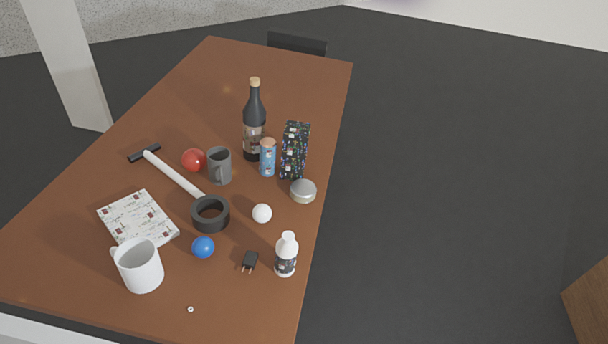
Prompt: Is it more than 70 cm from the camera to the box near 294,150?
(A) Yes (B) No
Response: (A)

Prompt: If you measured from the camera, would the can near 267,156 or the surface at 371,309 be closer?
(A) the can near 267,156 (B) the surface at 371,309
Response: (A)

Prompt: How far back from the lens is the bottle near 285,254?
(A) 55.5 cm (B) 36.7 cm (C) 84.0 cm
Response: (C)

